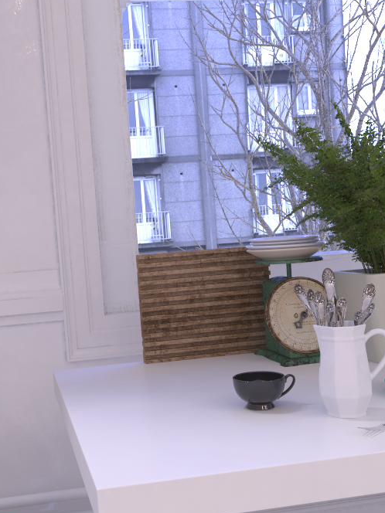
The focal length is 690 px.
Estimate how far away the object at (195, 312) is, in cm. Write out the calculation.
Edges: (139, 304), (263, 304)
Real span ≈ 27.4 cm
Span in pixels = 263 - 139 = 124 px
Distance from the camera = focal length × real span / span in pixels = 690 × 27.4 / 124 = 152.5 cm
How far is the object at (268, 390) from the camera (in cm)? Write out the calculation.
Edges: (233, 382), (295, 382)
Real span ≈ 9.6 cm
Span in pixels = 295 - 233 = 62 px
Distance from the camera = focal length × real span / span in pixels = 690 × 9.6 / 62 = 106.8 cm
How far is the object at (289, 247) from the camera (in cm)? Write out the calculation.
Edges: (246, 249), (322, 246)
Real span ≈ 16.0 cm
Span in pixels = √((322 - 246)² + (249 - 246)²) = 76 px
Distance from the camera = focal length × real span / span in pixels = 690 × 16.0 / 76 = 145.3 cm
